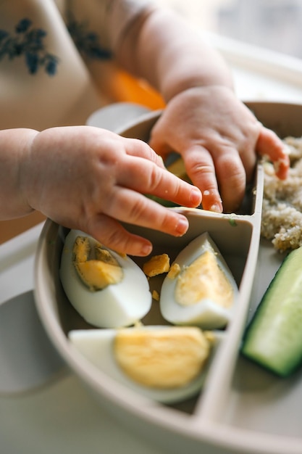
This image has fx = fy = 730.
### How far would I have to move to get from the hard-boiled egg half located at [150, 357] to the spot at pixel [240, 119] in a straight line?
154 millimetres

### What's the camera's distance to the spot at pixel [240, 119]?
371 millimetres

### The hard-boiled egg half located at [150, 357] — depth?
266 millimetres

